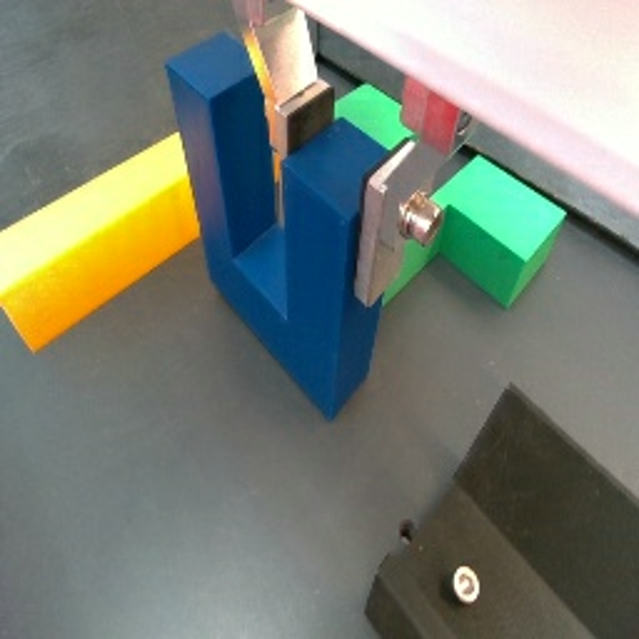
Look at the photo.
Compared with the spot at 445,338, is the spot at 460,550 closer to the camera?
Yes
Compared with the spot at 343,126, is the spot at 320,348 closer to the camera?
No
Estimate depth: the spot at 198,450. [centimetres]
18.9 centimeters
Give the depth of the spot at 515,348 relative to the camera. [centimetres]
21.4 centimeters
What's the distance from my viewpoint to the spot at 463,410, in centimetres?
19.6 centimeters
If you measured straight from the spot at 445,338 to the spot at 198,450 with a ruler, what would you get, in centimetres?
13.9 centimeters
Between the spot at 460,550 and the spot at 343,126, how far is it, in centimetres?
13.5 centimeters
